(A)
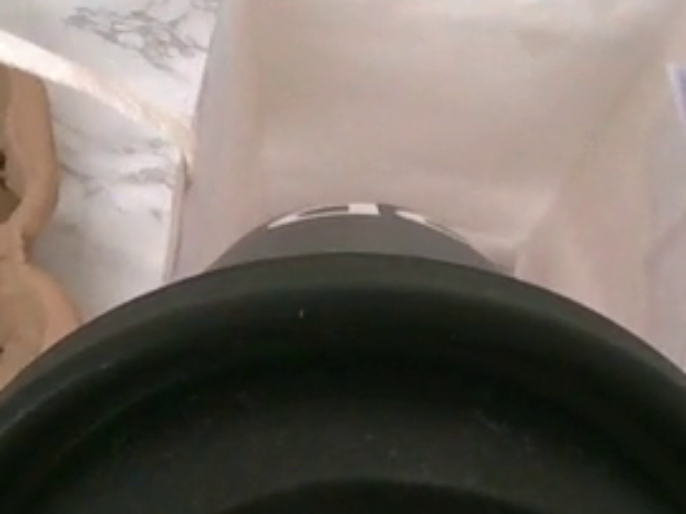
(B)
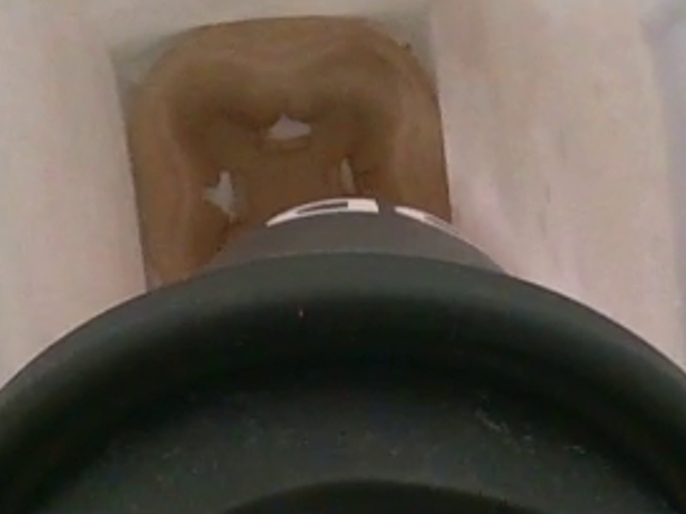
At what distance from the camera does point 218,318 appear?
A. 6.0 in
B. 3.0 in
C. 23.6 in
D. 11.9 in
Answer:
B. 3.0 in
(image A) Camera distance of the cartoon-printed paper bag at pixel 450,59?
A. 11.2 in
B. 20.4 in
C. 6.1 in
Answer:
A. 11.2 in
